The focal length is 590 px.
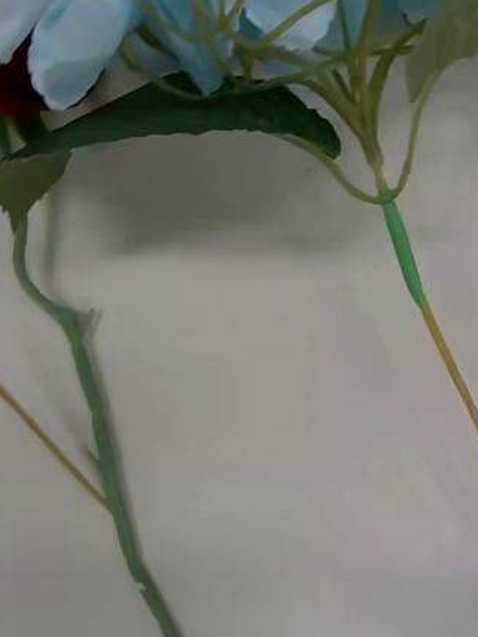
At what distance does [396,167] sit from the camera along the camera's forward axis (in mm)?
191

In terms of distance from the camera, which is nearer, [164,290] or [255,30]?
[255,30]

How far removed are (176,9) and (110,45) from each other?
0.058 ft

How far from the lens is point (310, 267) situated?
0.669 ft

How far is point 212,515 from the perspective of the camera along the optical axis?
0.233 metres

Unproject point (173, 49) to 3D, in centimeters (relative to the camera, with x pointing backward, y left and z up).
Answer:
(-15.7, 1.7, 6.9)

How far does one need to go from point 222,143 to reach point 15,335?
0.115 metres

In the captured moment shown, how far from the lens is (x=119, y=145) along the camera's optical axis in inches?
8.44

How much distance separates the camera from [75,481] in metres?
0.248

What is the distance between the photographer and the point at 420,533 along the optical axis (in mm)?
211

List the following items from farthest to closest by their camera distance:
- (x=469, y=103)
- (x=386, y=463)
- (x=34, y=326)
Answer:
1. (x=34, y=326)
2. (x=386, y=463)
3. (x=469, y=103)

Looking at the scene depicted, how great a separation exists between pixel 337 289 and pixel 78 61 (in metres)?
0.106

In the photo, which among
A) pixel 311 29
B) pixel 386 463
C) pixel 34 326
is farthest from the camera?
pixel 34 326

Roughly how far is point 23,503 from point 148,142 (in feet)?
0.544

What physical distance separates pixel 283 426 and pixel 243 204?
0.082m

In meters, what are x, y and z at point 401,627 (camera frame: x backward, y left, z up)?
(-0.220, -0.064, -0.122)

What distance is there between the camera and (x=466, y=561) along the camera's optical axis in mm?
208

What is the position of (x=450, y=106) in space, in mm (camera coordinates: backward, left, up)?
(-183, -65, 65)

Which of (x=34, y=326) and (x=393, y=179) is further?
(x=34, y=326)

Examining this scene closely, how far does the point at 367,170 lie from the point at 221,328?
74mm

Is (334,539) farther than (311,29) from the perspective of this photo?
Yes

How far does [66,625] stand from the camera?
0.266m

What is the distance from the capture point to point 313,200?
0.655 ft
